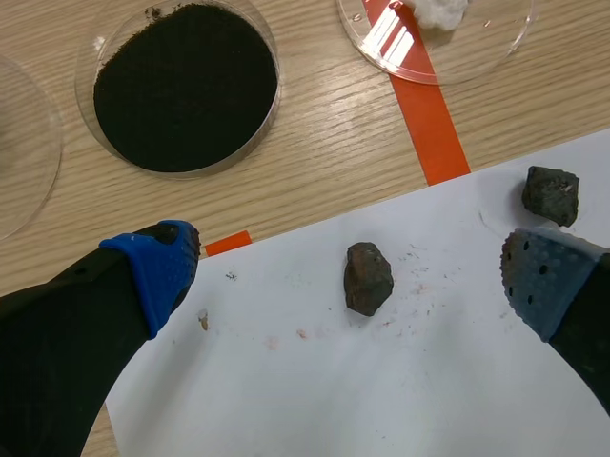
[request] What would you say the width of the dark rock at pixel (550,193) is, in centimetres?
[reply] 2.1 cm
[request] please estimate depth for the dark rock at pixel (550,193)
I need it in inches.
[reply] 5.7 in
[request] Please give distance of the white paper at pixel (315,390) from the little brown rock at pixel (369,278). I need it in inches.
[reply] 2.2 in
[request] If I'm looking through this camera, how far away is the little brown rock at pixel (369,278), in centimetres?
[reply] 13.9 cm
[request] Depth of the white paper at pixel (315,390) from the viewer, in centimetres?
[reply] 15.7 cm
